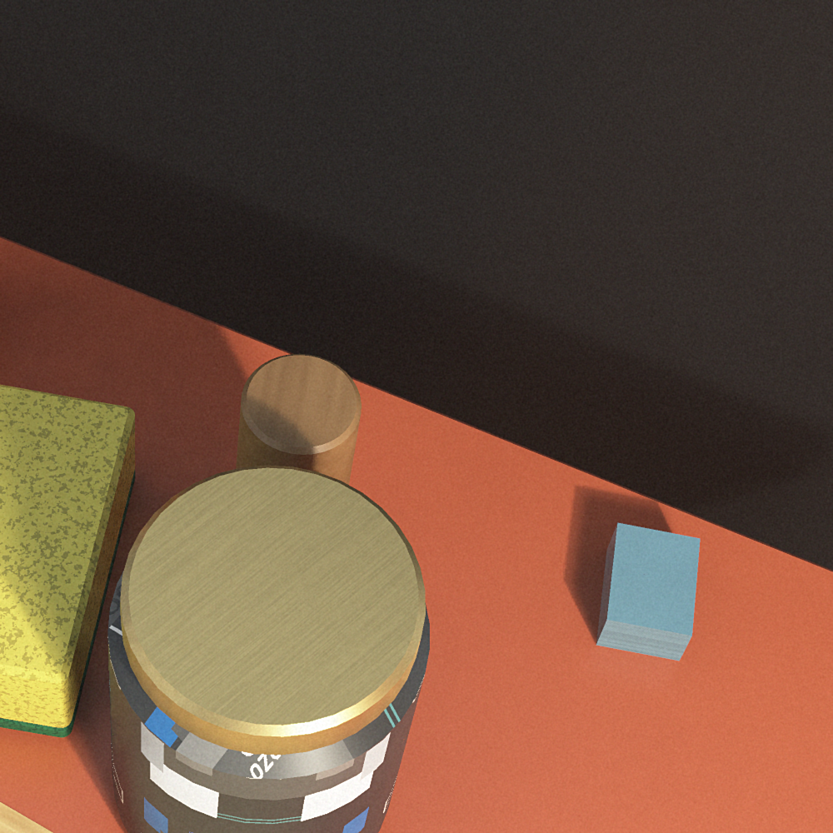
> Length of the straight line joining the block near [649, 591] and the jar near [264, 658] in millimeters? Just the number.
176
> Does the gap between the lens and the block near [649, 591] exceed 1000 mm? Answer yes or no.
no
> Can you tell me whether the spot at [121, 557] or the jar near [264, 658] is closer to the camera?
jar near [264, 658]
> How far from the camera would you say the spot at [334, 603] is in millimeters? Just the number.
492
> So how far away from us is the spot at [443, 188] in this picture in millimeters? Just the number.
861
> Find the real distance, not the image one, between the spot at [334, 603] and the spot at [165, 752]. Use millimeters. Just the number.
56
